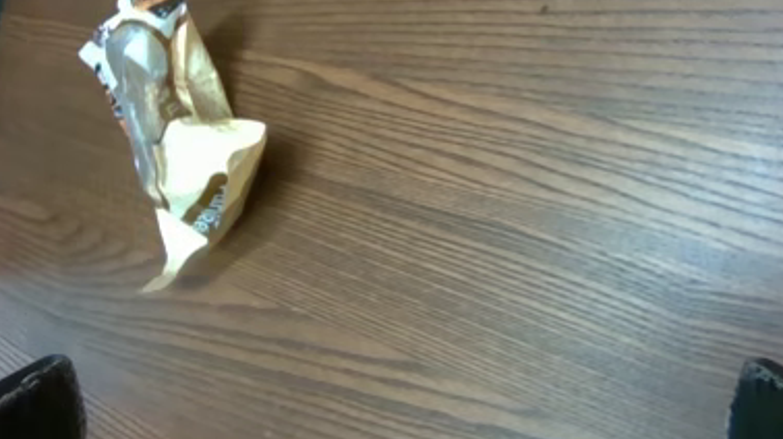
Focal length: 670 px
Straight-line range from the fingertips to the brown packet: 33.9 cm.
